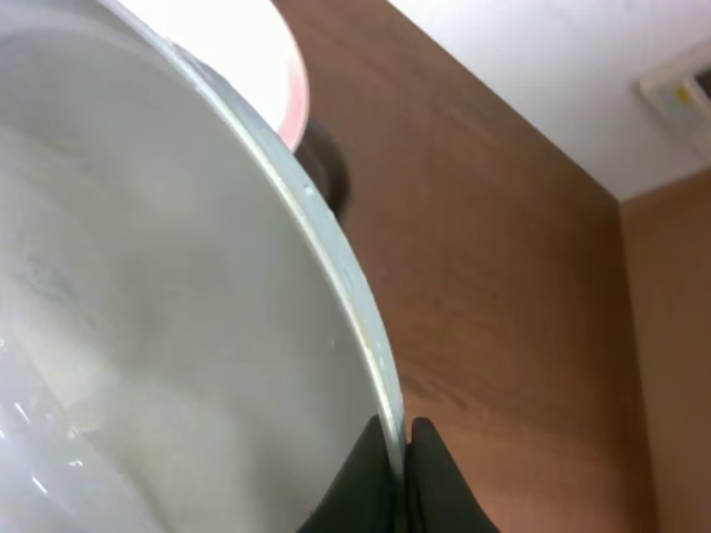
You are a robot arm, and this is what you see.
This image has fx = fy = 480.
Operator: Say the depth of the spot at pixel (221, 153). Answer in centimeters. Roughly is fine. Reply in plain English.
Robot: The z-distance from the camera to the spot at pixel (221, 153) is 11 centimeters.
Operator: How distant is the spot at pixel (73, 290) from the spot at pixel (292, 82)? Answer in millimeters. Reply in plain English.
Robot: The spot at pixel (292, 82) and the spot at pixel (73, 290) sit about 280 millimeters from each other.
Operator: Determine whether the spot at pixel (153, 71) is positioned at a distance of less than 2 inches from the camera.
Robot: No
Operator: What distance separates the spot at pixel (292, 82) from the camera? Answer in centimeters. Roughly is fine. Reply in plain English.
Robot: The range from the camera to the spot at pixel (292, 82) is 39 centimeters.
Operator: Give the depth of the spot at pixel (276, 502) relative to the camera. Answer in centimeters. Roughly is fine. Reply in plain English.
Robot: The estimated depth of the spot at pixel (276, 502) from the camera is 14 centimeters.
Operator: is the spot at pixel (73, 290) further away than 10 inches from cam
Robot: No
